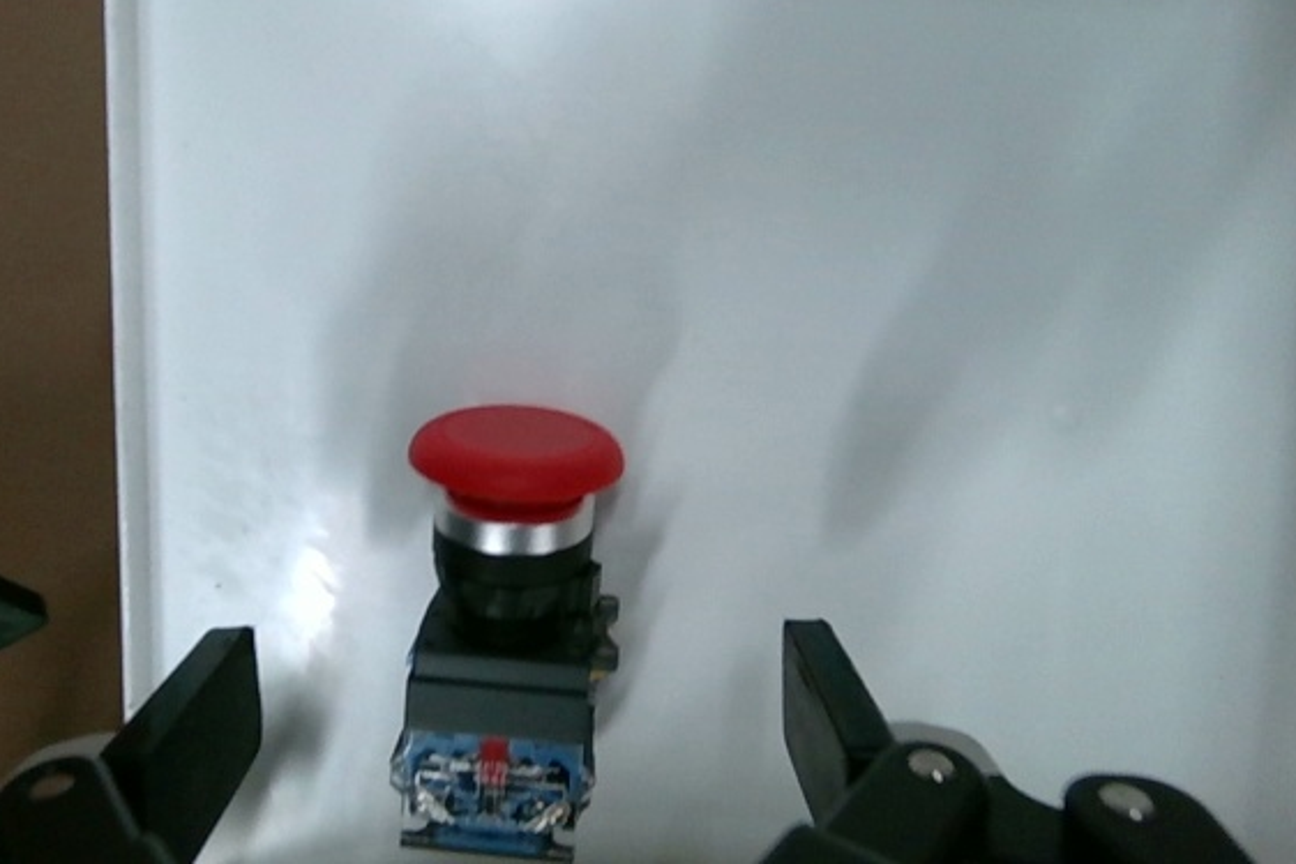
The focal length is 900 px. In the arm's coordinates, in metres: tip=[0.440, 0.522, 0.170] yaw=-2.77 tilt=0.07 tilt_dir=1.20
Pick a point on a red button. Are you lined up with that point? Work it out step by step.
Red button: at (510, 616)
Where the gripper would land: (528, 600)
Offset right in the picture ≈ -0.004 m
Offset up in the picture ≈ -0.004 m
Picture right, in the arm's axes = (cos(yaw), sin(yaw)) = (cos(-2.77), sin(-2.77)) = (-0.932, -0.363)
Picture up, in the arm's axes = (-sin(yaw), cos(yaw)) = (0.363, -0.932)
Move = offset right * picture right + offset up * picture up = -0.004 * (-0.932, -0.363) + (-0.004) * (0.363, -0.932) = (0.002, 0.005) m
New position = tip + move = (0.440, 0.522) + (0.002, 0.005) = (0.442, 0.527) m
Distance to move = sqrt(0.002^2 + 0.005^2) = 0.005 m
Lined up (within 0.02 m)? 0.005 < 0.02, so yes
